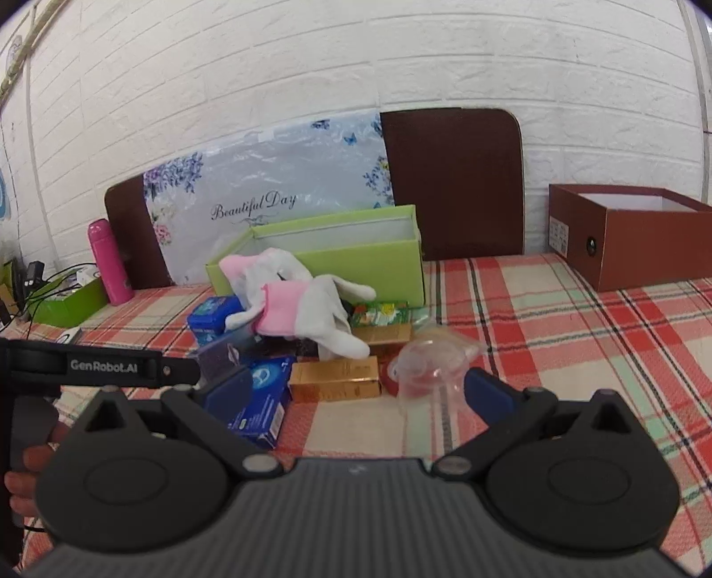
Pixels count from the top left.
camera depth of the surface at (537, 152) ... 44 cm
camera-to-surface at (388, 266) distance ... 37 cm
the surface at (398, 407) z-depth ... 27 cm
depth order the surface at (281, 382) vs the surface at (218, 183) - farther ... The surface at (218, 183)
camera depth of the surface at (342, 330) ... 31 cm
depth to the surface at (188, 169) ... 52 cm
